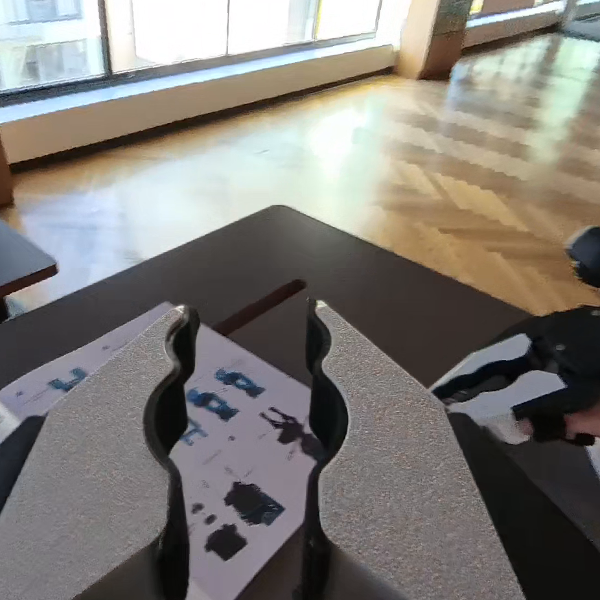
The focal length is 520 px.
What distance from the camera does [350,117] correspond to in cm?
498.3

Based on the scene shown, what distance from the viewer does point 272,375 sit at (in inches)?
20.47

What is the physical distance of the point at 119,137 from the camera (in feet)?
12.941

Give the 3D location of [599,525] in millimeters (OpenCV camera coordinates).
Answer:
(237, 184, 424)

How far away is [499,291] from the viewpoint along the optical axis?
2.777 m

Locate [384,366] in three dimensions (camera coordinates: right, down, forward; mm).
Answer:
(17, 15, 108)

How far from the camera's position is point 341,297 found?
65.2 centimetres

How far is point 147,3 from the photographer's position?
3.895 m

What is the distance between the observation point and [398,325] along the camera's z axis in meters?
0.616

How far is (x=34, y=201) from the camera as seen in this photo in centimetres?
299.2

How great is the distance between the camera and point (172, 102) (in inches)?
157.79

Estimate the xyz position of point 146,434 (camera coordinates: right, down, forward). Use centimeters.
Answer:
(-2.7, 2.4, 8.6)
